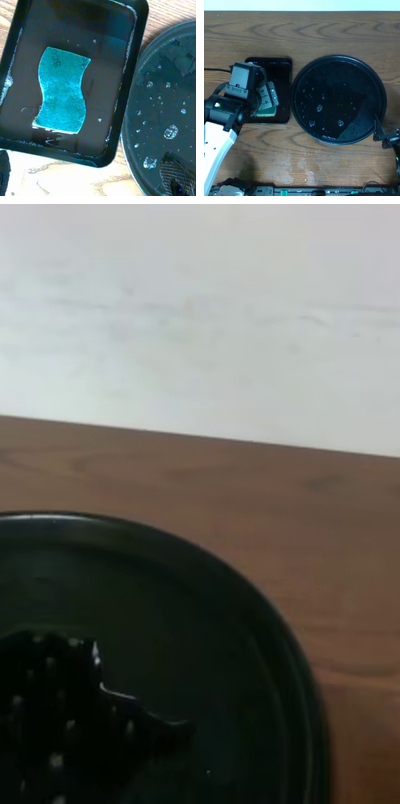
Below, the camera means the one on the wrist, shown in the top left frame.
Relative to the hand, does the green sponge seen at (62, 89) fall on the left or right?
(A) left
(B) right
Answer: A
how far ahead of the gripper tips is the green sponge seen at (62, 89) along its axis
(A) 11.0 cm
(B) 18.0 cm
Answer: B
